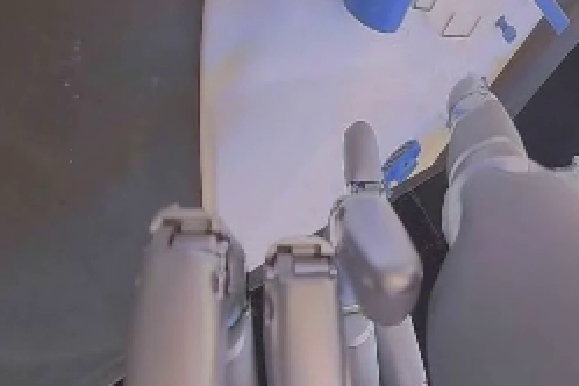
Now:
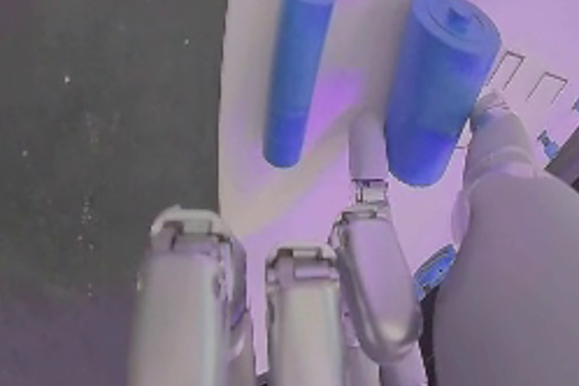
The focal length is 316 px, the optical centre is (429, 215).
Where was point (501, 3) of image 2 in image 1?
out of view
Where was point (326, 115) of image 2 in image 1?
out of view
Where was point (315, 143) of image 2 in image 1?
out of view
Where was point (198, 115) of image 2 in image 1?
out of view
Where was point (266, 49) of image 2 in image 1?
out of view
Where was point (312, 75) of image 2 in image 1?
out of view
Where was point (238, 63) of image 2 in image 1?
out of view
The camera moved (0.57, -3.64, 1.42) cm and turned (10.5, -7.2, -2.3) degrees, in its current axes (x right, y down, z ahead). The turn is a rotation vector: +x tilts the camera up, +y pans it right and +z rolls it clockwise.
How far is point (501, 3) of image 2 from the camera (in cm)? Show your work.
In image 1: out of view, so can't triangulate
Depth ≈ 12.9 cm
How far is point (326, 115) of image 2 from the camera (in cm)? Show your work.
In image 1: out of view, so can't triangulate
Depth ≈ 11.8 cm
